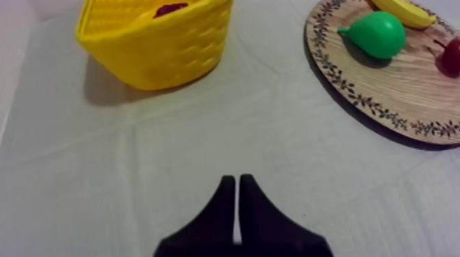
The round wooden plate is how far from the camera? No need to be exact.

286 mm

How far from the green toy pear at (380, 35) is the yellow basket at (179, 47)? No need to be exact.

245 mm

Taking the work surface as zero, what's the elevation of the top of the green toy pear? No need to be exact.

62 mm

